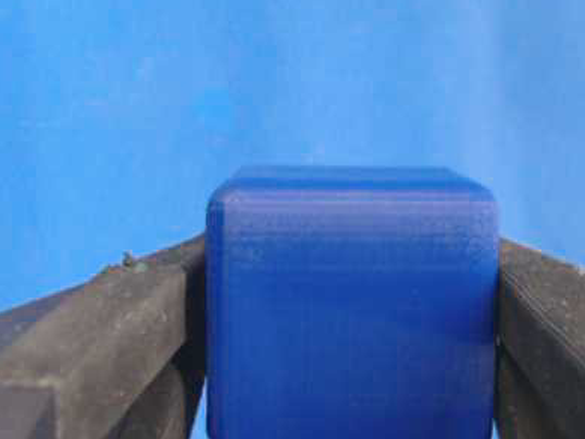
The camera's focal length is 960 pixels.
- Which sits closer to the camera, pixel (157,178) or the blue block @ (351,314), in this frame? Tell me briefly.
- The blue block @ (351,314).
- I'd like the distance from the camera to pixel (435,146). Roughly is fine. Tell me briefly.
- 0.27 m.
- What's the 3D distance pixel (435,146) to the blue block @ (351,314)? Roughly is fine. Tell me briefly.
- Just about 0.15 m.
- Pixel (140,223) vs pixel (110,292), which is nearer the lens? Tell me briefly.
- Pixel (110,292), I think.
